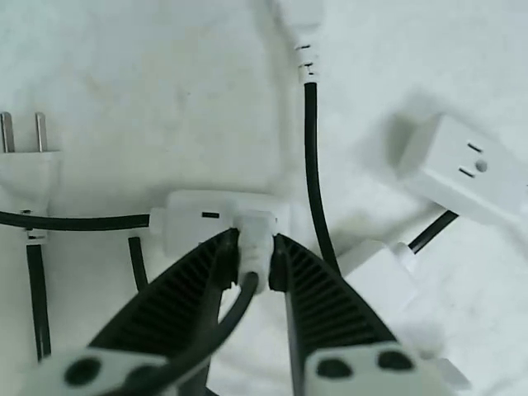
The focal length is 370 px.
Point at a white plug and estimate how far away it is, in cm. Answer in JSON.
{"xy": [252, 242], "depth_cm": 12.8}
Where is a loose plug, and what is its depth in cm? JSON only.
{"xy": [30, 166], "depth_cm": 16.1}
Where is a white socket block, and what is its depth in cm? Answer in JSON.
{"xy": [195, 218], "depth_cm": 16.3}
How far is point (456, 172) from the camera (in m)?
0.149
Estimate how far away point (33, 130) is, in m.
0.161
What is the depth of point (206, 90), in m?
0.167
